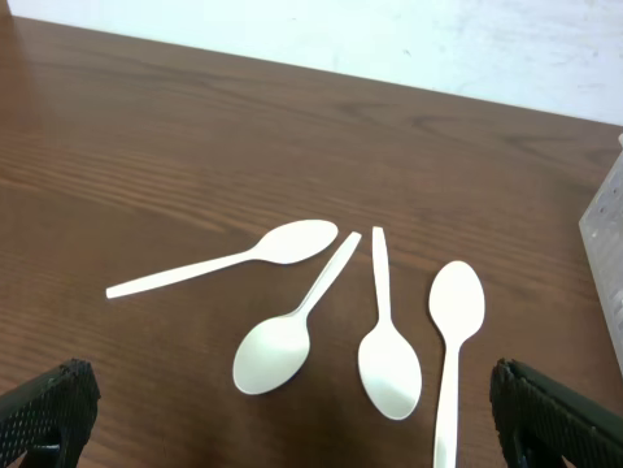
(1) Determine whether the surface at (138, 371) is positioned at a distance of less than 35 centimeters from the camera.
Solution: Yes.
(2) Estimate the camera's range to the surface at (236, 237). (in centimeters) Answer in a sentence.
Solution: That's 33 centimeters.
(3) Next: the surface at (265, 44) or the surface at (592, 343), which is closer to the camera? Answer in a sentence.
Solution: The surface at (592, 343) is the nearer one.
